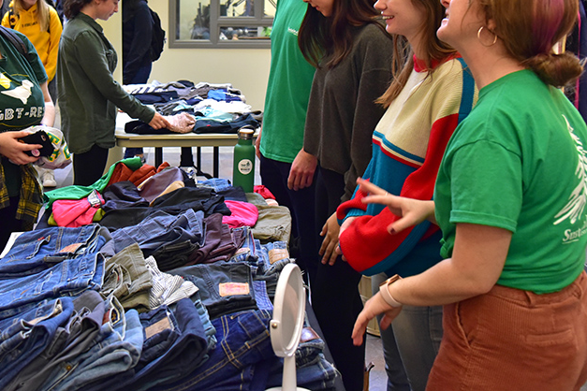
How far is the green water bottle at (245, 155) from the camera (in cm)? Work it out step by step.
Edges: (247, 127), (244, 192)
True span ≈ 29.5 cm
Span in pixels = sqrt((247 - 244)^2 + (192 - 127)^2) = 65 px
Focal length ≈ 680 px
Depth = focal length * true span / span in pixels = 680 * 29.5 / 65 = 308.6 cm
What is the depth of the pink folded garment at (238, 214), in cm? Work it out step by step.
Edges: (222, 216), (258, 216)
True span ≈ 11.8 cm
Span in pixels = 258 - 222 = 36 px
Depth = focal length * true span / span in pixels = 680 * 11.8 / 36 = 222.9 cm
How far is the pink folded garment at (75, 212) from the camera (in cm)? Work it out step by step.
Edges: (49, 220), (100, 216)
True span ≈ 17.1 cm
Span in pixels = sqrt((100 - 49)^2 + (220 - 216)^2) = 51 px
Depth = focal length * true span / span in pixels = 680 * 17.1 / 51 = 228.0 cm
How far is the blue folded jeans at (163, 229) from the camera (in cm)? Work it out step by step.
Edges: (112, 239), (203, 218)
True span ≈ 27.6 cm
Span in pixels = sqrt((203 - 112)^2 + (239 - 218)^2) = 93 px
Depth = focal length * true span / span in pixels = 680 * 27.6 / 93 = 201.8 cm
